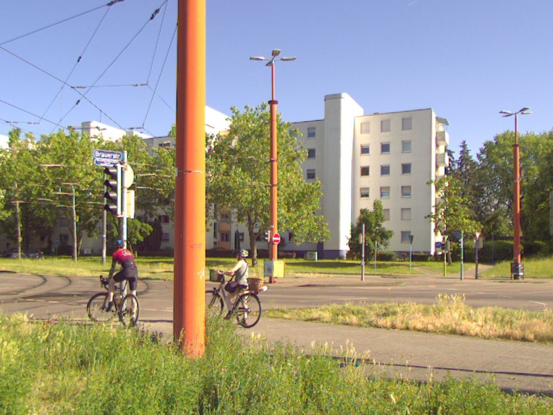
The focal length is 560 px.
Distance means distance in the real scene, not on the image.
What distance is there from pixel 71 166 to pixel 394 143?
40690 mm

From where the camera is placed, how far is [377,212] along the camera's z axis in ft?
206

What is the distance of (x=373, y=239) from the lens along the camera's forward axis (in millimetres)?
60993

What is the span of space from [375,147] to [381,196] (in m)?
6.28

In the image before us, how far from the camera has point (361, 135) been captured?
75.6 metres

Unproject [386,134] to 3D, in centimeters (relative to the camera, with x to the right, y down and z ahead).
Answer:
(1402, -895, 7439)

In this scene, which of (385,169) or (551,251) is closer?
(551,251)

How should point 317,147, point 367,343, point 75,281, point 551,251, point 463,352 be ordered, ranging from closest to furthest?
point 463,352, point 367,343, point 75,281, point 551,251, point 317,147

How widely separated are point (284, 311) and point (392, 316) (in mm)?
2623

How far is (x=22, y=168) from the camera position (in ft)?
187

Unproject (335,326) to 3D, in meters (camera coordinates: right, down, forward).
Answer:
(1.19, 2.34, 11.38)

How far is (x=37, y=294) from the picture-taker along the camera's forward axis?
19.7 m

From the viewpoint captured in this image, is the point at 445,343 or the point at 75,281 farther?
the point at 75,281

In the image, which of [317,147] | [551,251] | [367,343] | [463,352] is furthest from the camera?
[317,147]

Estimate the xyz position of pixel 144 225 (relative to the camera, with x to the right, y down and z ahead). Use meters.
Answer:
(-17.93, 2.31, 73.83)

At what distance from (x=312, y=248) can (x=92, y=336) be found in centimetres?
6089

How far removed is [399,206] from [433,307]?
6122 cm

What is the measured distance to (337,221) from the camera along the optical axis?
71.7 meters

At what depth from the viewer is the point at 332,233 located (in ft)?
235

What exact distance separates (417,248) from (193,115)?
61878 mm

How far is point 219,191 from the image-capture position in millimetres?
51862

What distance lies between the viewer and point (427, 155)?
72291 mm

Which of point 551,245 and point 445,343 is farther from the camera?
point 551,245
